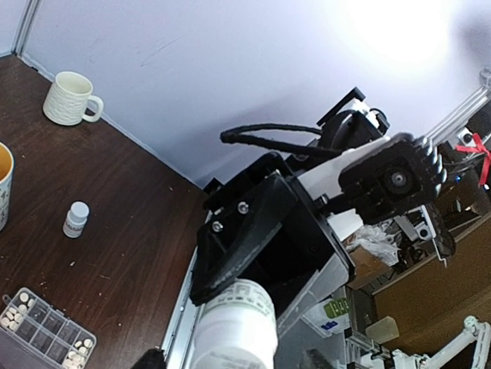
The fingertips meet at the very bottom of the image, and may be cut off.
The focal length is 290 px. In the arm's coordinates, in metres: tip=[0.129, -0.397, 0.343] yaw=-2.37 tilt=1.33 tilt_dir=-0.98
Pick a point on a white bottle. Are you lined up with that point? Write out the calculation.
White bottle: at (77, 215)
Spot straight below the gripper: (234, 364)
Error right in the picture ≈ -0.096 m
Error up in the picture ≈ 0.254 m
Picture right, in the arm's axes = (cos(yaw), sin(yaw)) = (cos(-2.37), sin(-2.37)) = (-0.717, -0.697)
Picture up, in the arm's axes = (-sin(yaw), cos(yaw)) = (0.697, -0.717)
Move = error right × picture right + error up × picture up = -0.096 × (-0.717, -0.697) + 0.254 × (0.697, -0.717) = (0.246, -0.115) m
Goal = tip + move = (0.129, -0.397) + (0.246, -0.115) = (0.375, -0.512) m
Length of the move = √(0.246² + (-0.115)²) = 0.272 m
Lined up (within 0.02 m)? 0.272 ≥ 0.02, so no
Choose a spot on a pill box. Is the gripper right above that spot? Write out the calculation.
Pill box: at (33, 356)
Spot straight below the gripper: (234, 364)
Error right in the picture ≈ -0.078 m
Error up in the picture ≈ 0.051 m
Picture right, in the arm's axes = (cos(yaw), sin(yaw)) = (cos(-2.37), sin(-2.37)) = (-0.717, -0.697)
Picture up, in the arm's axes = (-sin(yaw), cos(yaw)) = (0.697, -0.717)
Move = error right × picture right + error up × picture up = -0.078 × (-0.717, -0.697) + 0.051 × (0.697, -0.717) = (0.091, 0.018) m
Goal = tip + move = (0.129, -0.397) + (0.091, 0.018) = (0.220, -0.379) m
Length of the move = √(0.091² + 0.018²) = 0.093 m
Lined up (within 0.02 m)? 0.093 ≥ 0.02, so no
